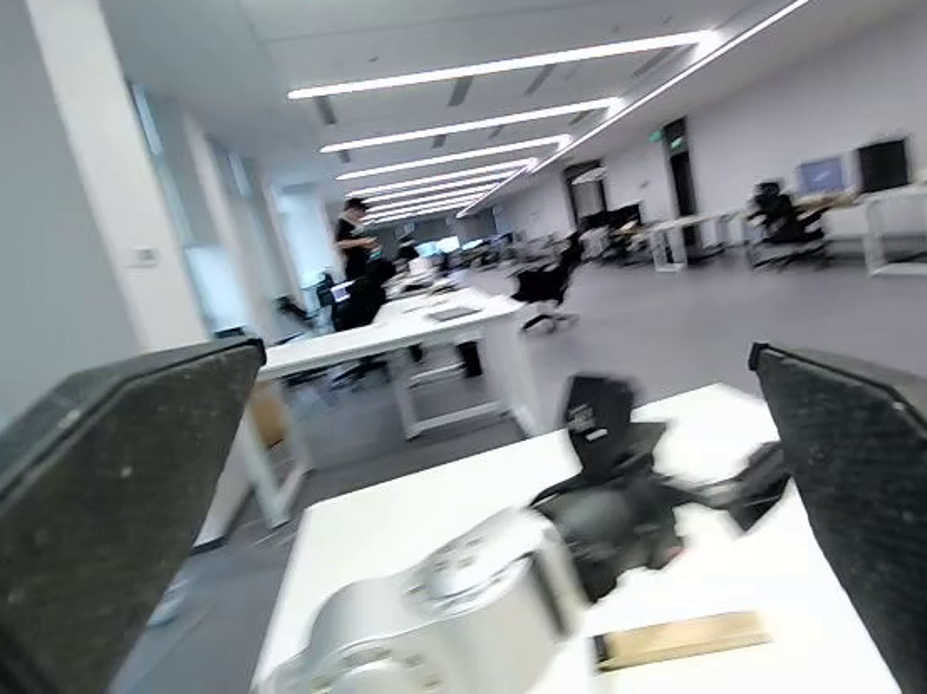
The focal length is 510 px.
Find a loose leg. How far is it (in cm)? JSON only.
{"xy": [683, 639], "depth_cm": 41.0}
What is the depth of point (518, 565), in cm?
23.2
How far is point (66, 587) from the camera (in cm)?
6.2
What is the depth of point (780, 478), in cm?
28.5
